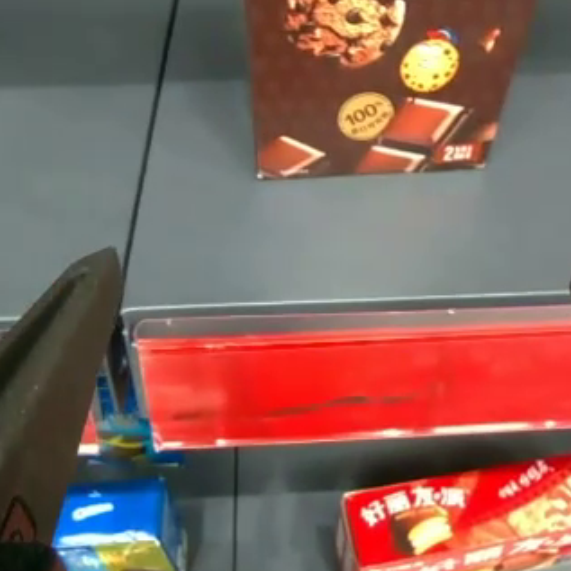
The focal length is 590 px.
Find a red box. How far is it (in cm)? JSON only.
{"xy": [438, 532], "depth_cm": 42.1}
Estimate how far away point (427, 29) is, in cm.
18.1
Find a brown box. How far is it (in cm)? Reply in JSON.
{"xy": [386, 38], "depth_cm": 18.3}
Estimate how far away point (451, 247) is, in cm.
20.1
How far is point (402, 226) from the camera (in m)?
0.208
